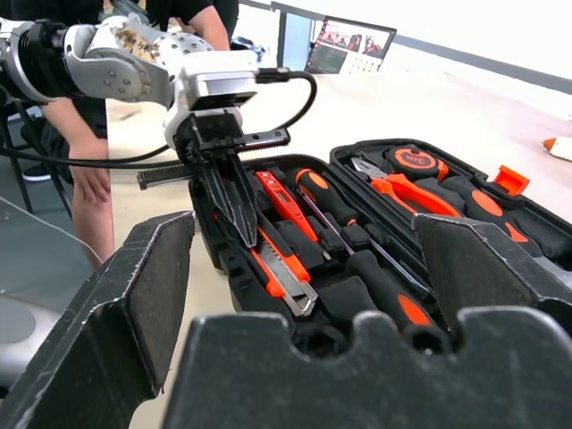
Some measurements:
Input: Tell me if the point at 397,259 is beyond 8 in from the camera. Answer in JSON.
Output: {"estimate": true}
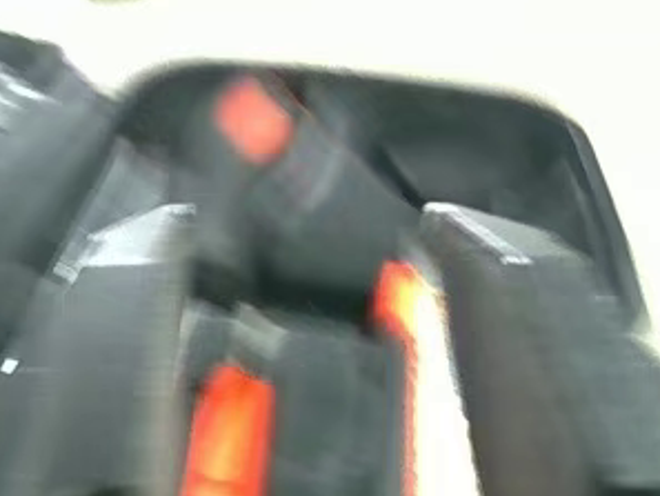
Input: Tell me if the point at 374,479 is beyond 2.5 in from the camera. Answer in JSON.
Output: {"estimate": true}
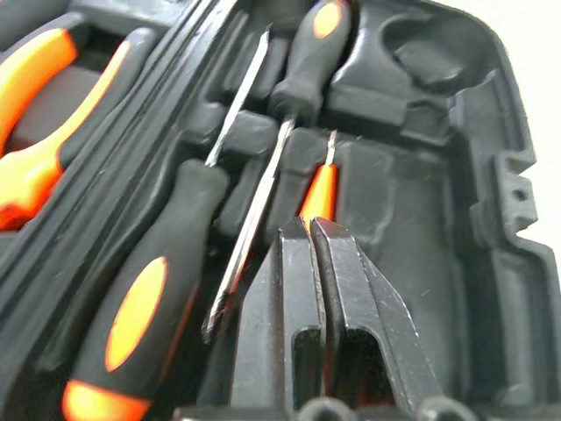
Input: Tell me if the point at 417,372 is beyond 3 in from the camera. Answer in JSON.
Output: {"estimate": false}
